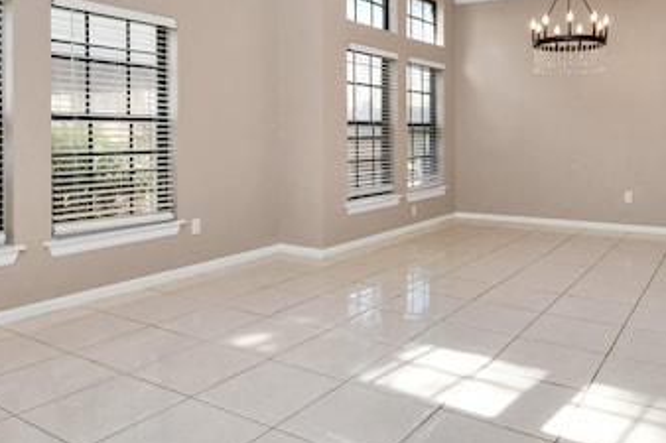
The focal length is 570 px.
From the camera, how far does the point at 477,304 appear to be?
3813mm

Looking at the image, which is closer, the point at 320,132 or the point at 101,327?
the point at 101,327

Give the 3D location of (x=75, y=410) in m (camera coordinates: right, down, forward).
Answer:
(-1.02, 0.75, 2.59)

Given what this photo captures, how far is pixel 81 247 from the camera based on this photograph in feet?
13.1

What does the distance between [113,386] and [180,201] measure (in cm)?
198

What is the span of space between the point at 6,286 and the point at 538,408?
3.06 m

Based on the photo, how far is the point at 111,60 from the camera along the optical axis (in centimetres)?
406

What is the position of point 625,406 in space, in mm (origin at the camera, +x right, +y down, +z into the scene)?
(1222, 759, 2361)

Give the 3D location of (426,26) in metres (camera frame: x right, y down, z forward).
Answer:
(1.15, -2.37, 6.61)

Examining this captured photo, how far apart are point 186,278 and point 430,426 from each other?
9.12 ft

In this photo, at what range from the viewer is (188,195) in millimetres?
4602

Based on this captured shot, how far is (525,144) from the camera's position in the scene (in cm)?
658

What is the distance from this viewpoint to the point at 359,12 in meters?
5.58

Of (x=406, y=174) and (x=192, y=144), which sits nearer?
(x=192, y=144)

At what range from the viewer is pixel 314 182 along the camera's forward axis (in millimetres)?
5144

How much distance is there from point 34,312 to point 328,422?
232 cm

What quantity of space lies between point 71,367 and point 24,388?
242mm

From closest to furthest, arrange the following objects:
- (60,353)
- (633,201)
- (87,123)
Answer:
(60,353)
(87,123)
(633,201)

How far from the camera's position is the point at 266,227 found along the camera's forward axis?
5297 millimetres

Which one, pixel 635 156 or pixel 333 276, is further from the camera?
pixel 635 156

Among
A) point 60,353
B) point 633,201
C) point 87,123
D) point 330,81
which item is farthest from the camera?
point 633,201

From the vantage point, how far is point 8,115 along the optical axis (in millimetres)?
3565

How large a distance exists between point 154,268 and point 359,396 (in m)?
2.38
